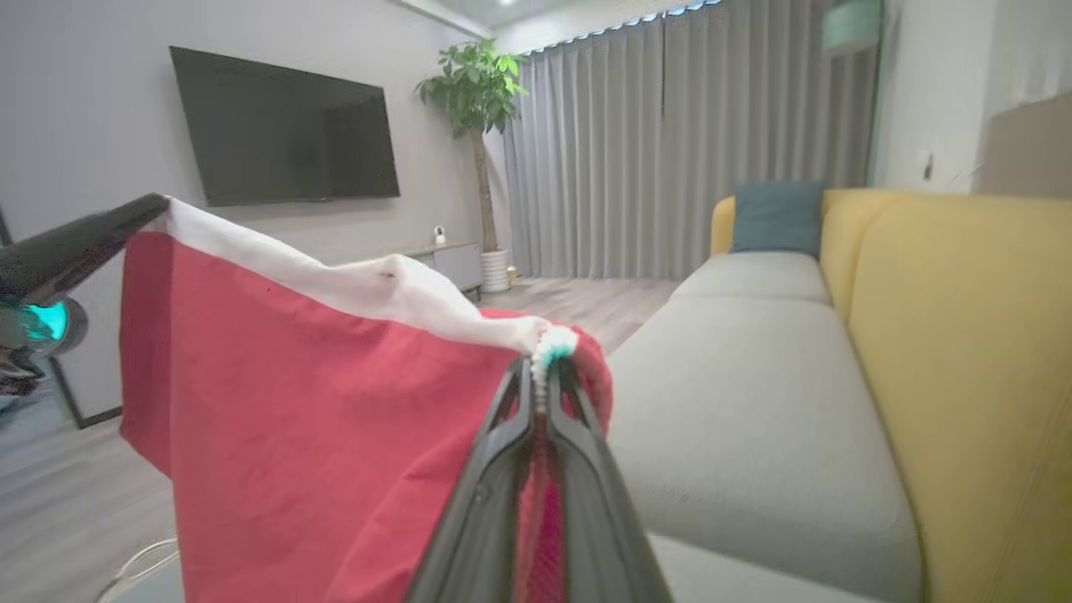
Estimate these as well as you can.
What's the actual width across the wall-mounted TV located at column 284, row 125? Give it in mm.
About 739 mm, judging by the image.
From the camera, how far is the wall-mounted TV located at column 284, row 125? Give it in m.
Looks like 2.25 m.
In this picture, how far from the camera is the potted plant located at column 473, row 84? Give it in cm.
I'd say 311 cm.
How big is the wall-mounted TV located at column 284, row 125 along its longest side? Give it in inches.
Estimated 48 in.
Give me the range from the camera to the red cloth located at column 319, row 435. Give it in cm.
About 18 cm.
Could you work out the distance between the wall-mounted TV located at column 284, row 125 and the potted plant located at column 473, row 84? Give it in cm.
approx 147 cm
